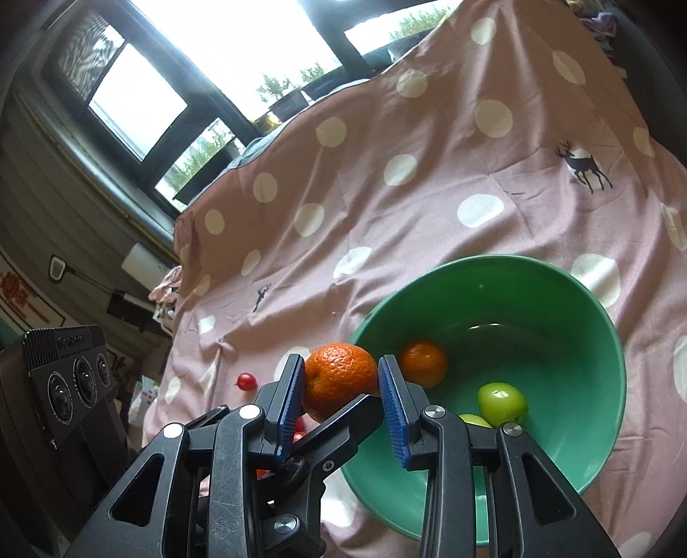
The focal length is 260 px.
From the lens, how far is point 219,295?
0.61 m

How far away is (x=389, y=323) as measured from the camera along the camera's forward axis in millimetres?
222

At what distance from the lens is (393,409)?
3.36 inches

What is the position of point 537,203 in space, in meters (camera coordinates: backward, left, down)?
(-0.262, -0.255, -0.119)

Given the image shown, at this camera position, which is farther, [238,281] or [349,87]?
[238,281]

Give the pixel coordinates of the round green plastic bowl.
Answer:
(601, 326)

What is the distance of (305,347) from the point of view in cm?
35.4

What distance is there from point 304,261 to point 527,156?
0.41 meters

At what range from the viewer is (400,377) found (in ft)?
0.32

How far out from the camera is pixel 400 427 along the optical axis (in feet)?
0.24

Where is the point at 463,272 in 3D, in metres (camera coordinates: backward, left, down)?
(-0.198, -0.098, -0.018)

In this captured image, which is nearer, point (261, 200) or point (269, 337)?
point (269, 337)

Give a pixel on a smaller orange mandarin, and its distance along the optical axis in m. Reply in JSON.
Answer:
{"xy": [423, 363], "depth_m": 0.208}

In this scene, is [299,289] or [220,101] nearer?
[299,289]

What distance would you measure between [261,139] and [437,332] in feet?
2.39

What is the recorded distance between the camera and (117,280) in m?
1.19

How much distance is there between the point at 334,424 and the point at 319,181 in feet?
1.62

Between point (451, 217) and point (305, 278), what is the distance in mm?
245

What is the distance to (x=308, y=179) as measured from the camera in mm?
513
